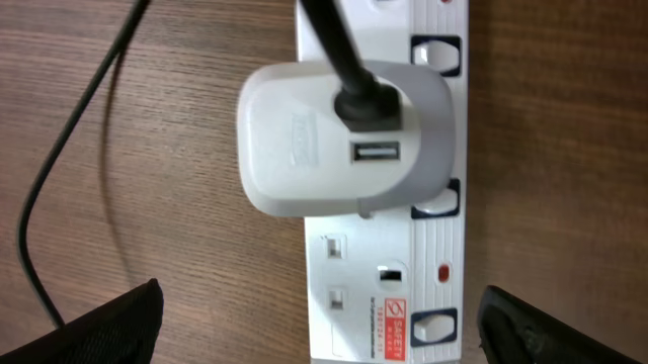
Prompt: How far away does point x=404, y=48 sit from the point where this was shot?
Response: Relative to the camera, point x=404, y=48 sits at a depth of 11.9 cm.

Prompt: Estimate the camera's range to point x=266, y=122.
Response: From where the picture was taken, point x=266, y=122 is about 9.8 cm away.

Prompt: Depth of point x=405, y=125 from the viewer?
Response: Looking through the camera, point x=405, y=125 is about 9.2 cm away.

